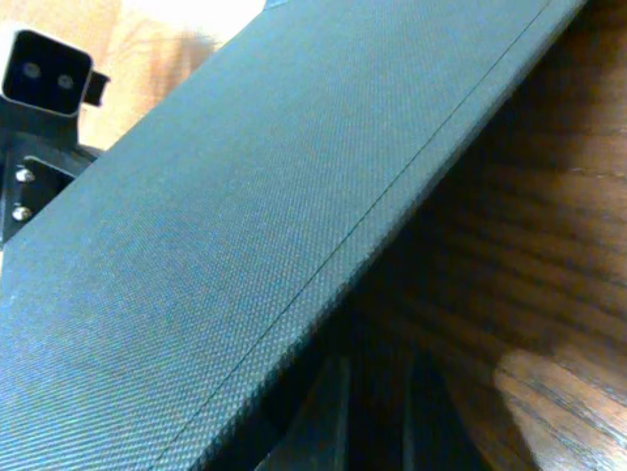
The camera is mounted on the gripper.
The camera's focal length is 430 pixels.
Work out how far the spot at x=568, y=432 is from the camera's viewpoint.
Around 7.7cm.
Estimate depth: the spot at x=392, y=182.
Around 6.6cm.
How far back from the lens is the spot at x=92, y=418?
Around 7.1cm.
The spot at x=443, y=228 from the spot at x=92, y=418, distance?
Around 8.7cm.
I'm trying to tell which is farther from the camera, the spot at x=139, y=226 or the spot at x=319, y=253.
The spot at x=139, y=226.
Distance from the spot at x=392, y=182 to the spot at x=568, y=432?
Around 5.9cm.
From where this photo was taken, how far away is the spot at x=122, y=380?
Around 7.2cm.
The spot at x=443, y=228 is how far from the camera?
Around 11.1cm.
